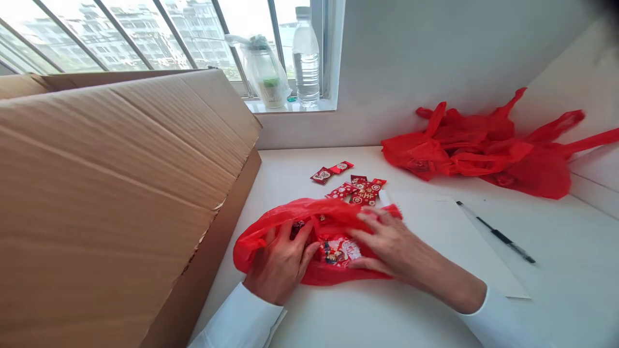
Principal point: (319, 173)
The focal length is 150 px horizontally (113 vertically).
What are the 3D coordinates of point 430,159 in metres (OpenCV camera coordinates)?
(0.279, -0.047, 0.383)

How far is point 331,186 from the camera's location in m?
0.395

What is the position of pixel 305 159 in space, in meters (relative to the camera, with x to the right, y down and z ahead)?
(-0.047, -0.062, 0.512)

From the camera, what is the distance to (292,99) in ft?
1.641

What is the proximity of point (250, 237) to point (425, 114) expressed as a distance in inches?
22.37

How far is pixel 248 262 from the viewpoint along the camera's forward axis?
20.7 cm

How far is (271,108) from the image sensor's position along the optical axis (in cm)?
46.8

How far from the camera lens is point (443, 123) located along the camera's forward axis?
1.476 ft

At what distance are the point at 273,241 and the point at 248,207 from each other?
153mm

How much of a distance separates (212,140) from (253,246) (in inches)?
7.10

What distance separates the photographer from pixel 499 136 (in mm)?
398

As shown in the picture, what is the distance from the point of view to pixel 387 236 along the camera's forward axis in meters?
0.200

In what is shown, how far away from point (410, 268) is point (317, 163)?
40.4cm

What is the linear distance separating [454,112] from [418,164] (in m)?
0.247

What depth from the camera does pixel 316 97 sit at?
455 mm

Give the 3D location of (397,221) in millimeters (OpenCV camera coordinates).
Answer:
(116, 95, 227)

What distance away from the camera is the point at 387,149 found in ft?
1.520
